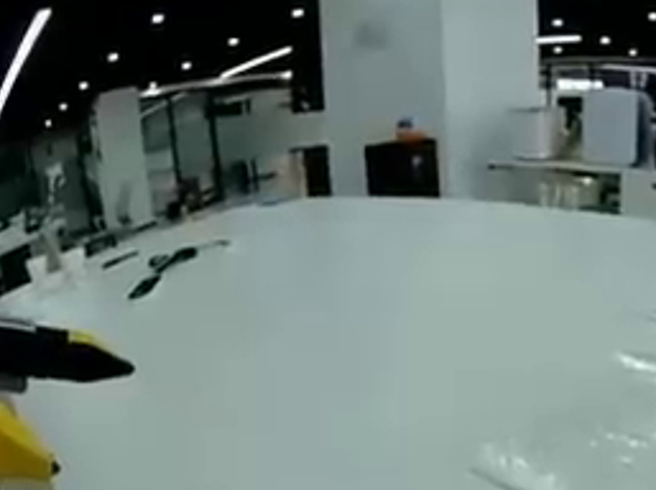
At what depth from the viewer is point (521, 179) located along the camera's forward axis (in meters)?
3.146

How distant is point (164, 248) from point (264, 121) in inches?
214.29

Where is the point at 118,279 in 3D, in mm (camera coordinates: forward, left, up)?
(1178, 482, -48)

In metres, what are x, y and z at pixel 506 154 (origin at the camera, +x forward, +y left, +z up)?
(3.017, -0.995, 0.561)

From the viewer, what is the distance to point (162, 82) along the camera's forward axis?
636.3 centimetres

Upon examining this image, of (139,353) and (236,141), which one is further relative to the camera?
(236,141)

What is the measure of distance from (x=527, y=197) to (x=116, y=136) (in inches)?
191.39

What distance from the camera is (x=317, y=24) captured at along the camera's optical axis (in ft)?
12.607

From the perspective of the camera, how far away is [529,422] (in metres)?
0.368

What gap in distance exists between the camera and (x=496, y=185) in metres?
3.090

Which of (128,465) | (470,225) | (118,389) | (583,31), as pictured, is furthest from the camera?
(583,31)

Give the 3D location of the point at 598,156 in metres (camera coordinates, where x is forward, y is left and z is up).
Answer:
(2.430, -1.282, 0.501)

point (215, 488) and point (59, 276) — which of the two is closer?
point (215, 488)

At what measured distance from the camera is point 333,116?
12.091 ft

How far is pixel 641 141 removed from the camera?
2312mm

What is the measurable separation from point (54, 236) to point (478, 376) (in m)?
5.705

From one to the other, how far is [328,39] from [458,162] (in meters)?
1.441

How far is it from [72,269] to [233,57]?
5.897 metres

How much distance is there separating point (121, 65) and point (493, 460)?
22.449 feet

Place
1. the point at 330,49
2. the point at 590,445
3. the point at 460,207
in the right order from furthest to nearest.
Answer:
the point at 330,49 > the point at 460,207 > the point at 590,445

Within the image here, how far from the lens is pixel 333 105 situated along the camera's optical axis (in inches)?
144.32

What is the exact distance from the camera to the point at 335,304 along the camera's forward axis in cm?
71.0

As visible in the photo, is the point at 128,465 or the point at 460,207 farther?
the point at 460,207
